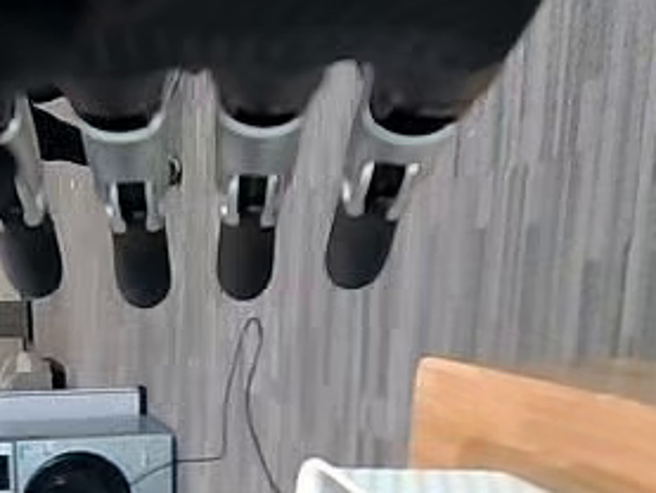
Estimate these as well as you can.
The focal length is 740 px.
Checking: how far is the point at (287, 50) from my camera right now?

Approx. 8.0 cm.

Of the point at (451, 404) and the point at (233, 22), which has the smaller depth?

The point at (233, 22).

Can you measure the point at (105, 69) to the point at (451, 404)?

Approx. 52.4 cm.

Which has the lower depth value, the point at (382, 330) or the point at (311, 60)?

The point at (311, 60).

